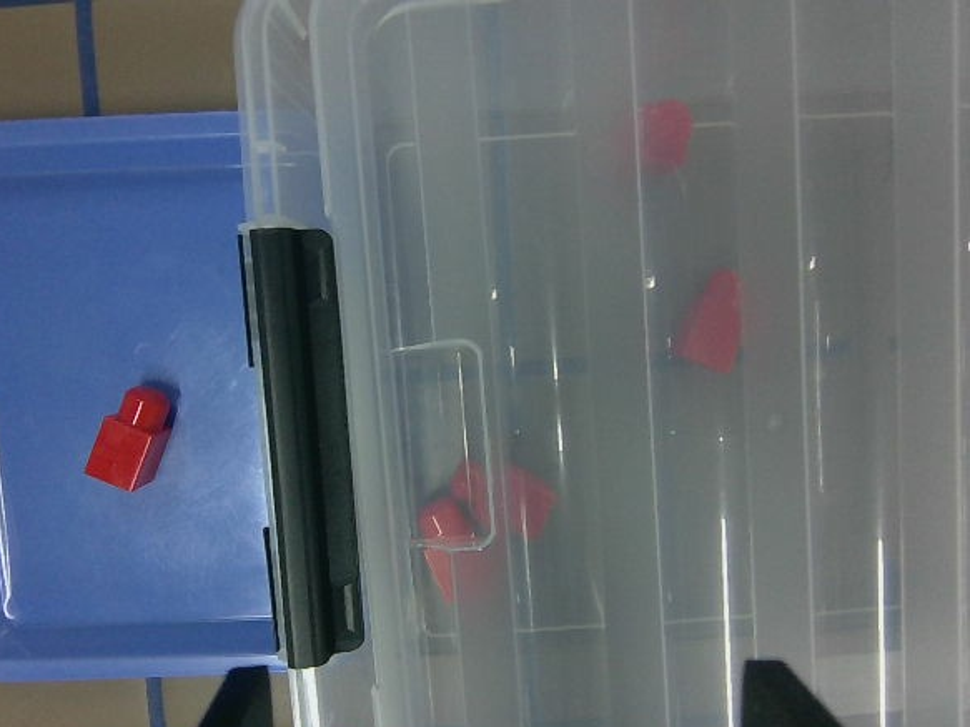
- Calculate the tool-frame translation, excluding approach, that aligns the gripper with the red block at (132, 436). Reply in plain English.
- Slide 19.4 cm left and 0.5 cm up.
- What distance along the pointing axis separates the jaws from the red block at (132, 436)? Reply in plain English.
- Still 28.7 cm.
